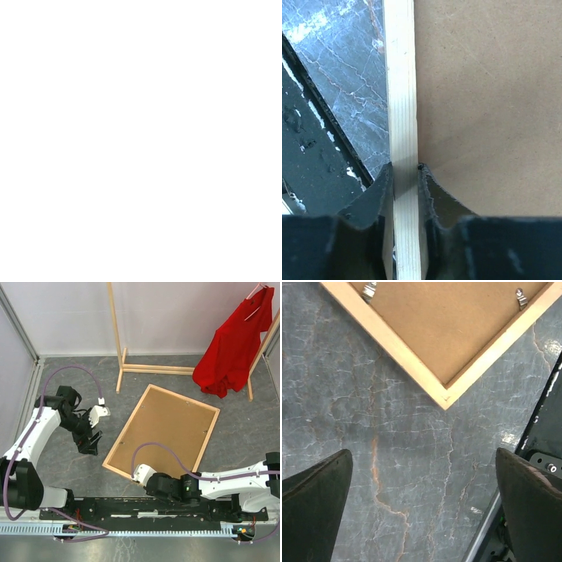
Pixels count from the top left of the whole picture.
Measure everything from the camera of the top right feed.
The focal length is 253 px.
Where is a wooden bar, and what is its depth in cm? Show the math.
Pixel: (400, 87)
Edge pixels: (389, 140), (417, 139)
Apparent span = √((417 - 389)² + (140 - 139)²) = 28 px
Actual span ≈ 1.6 cm
Depth = focal length × actual span / apparent span = 253 × 1.6 / 28 = 14.5 cm
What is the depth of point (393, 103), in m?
0.138
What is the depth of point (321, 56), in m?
0.138
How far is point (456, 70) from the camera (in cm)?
14.4
